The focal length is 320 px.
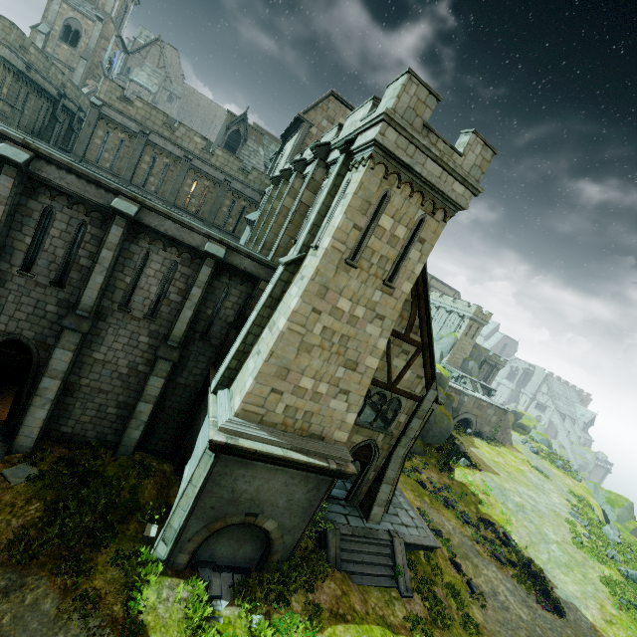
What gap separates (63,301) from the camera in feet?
38.7

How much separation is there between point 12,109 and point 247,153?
25.8 meters

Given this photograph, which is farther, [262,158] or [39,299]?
[262,158]

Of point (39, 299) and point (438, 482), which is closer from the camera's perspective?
point (39, 299)

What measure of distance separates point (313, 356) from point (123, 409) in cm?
878

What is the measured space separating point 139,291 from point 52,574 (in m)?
8.89

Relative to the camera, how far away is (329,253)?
9914 millimetres

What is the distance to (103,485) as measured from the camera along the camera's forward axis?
11391 mm

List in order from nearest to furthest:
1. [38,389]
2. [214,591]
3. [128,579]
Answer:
[128,579], [214,591], [38,389]

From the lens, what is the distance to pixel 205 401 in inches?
531

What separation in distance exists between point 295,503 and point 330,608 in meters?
4.15

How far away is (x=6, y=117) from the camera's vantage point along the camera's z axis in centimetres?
2047

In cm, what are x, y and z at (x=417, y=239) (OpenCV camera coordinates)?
(332, -265, 1068)

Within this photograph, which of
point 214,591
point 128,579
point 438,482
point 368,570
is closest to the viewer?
point 128,579

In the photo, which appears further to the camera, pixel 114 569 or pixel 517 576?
pixel 517 576

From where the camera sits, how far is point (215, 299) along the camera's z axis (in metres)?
13.4

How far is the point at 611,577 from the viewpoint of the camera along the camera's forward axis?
74.3ft

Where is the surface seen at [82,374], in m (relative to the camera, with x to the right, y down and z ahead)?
(-9.27, 2.21, 12.49)

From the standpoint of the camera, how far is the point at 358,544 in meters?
14.4

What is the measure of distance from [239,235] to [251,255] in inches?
628

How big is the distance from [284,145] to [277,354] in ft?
85.3

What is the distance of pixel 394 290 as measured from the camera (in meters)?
11.0

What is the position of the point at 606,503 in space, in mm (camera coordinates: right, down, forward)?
(36216, 23206, 40031)
